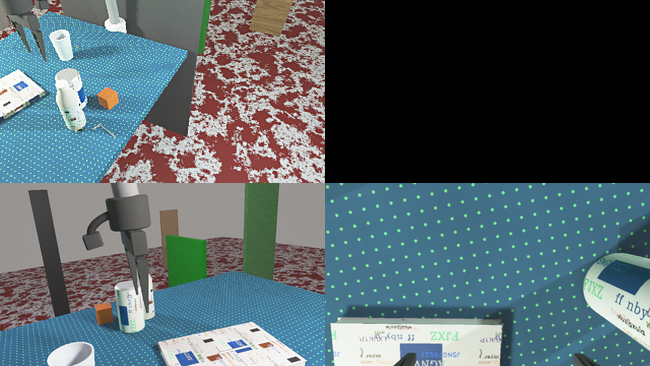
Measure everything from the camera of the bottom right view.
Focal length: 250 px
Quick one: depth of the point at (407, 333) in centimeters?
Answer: 24.3
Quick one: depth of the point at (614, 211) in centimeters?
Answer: 25.0
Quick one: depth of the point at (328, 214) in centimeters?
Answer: 22.6
